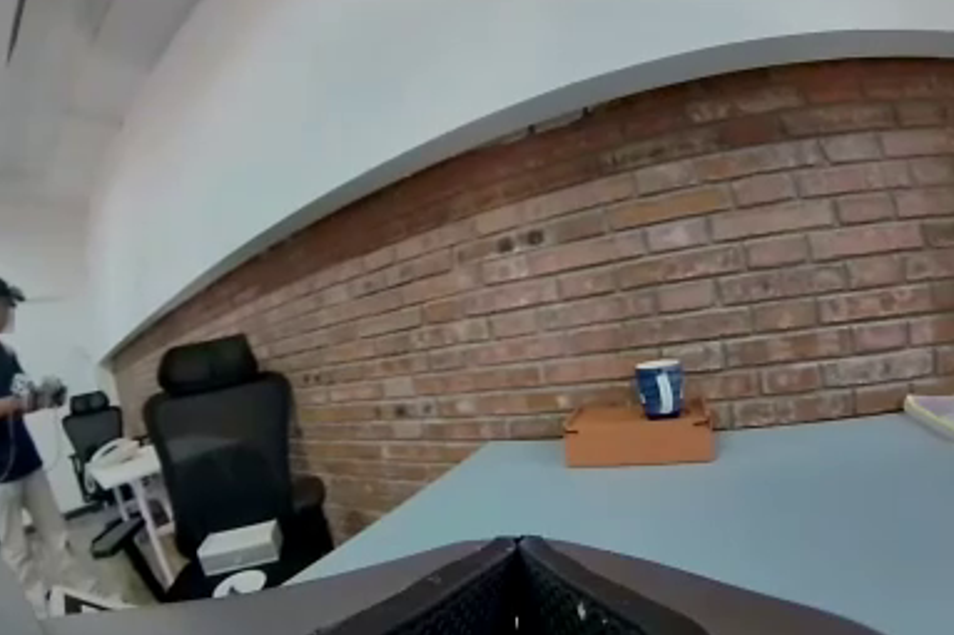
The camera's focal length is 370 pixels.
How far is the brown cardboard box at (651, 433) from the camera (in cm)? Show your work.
Actual size ≈ 23.7 cm
Edges: (564, 439), (710, 430)
Apparent size = √((710 - 564)² + (439 - 430)²) = 146 px
Distance = focal length × actual size / apparent size = 370 × 23.7 / 146 = 60.1 cm
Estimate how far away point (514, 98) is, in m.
0.600
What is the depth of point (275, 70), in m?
0.873
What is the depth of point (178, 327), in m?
1.631
